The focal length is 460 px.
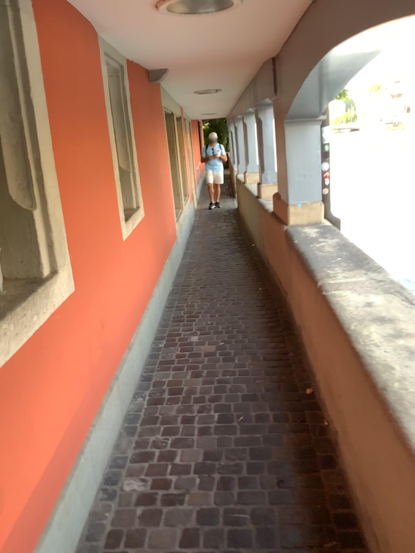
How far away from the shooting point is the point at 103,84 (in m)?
2.55

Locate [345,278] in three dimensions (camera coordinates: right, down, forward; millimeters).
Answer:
(739, 20, 2453)

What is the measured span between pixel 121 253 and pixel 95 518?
4.79 ft

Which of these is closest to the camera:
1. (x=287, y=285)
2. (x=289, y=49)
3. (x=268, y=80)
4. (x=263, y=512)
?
(x=263, y=512)

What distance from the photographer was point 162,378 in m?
2.94

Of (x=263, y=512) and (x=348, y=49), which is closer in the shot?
(x=263, y=512)

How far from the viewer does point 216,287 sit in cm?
462

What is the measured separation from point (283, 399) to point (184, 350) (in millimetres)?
960

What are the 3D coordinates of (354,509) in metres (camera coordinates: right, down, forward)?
(0.57, 0.92, 1.78)

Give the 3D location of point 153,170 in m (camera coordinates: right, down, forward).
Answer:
(-0.51, -0.97, 4.27)

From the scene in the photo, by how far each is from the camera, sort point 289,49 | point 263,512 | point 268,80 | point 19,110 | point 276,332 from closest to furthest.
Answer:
point 19,110, point 263,512, point 289,49, point 276,332, point 268,80

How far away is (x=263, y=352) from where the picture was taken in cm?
319

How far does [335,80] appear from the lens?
254 centimetres

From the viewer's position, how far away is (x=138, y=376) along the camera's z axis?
2.86 meters

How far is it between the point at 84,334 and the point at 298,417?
120 centimetres

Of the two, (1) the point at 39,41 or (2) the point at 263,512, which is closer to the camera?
(1) the point at 39,41

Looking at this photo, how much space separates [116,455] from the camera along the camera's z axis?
2.21 m

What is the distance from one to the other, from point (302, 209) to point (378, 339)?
240cm

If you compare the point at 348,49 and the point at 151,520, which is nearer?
the point at 151,520

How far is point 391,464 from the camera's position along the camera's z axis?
4.30 ft

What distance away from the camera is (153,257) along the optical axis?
398 centimetres

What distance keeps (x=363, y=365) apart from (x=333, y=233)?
6.41ft

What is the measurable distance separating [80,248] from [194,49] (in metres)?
1.94
